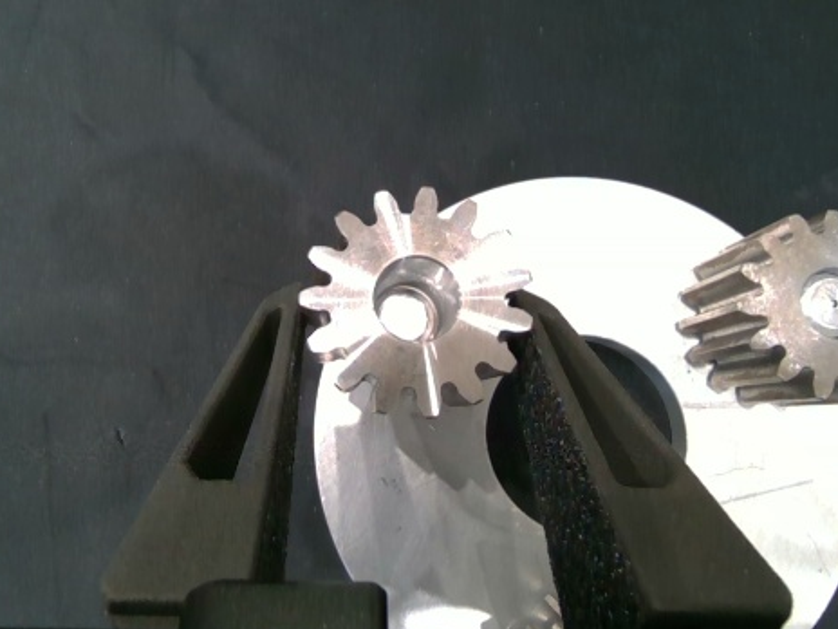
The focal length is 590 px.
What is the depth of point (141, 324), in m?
0.164
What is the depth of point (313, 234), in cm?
16.7
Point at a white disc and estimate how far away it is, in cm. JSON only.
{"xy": [434, 535], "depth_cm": 14.6}
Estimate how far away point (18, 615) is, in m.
0.152
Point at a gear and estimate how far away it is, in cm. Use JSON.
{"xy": [414, 304], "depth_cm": 11.1}
